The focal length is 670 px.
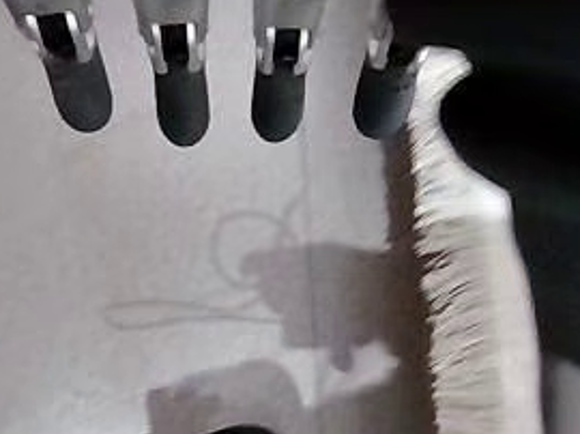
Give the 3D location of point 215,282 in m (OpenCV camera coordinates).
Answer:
(-0.069, 0.061, 0.620)

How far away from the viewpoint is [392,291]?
24.77 inches

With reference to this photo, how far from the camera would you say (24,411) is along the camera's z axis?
22.41 inches

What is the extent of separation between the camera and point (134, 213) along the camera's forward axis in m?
0.635

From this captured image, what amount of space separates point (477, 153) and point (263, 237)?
0.555 m

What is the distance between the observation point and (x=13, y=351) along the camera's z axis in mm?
585

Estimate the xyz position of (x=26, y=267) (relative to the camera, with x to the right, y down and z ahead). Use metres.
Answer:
(-0.250, 0.047, 0.610)

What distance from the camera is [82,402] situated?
57.7cm

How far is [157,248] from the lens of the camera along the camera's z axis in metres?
0.626

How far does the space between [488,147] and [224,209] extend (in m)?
0.567

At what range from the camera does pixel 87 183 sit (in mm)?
641

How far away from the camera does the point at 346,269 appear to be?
0.633 metres

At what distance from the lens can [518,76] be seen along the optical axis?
79 millimetres

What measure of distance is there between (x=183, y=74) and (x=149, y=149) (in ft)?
1.636

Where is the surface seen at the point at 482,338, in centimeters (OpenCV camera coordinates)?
(10.4, 6.8, 38.5)

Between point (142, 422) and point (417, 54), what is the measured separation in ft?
1.664

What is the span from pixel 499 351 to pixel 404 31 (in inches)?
12.83
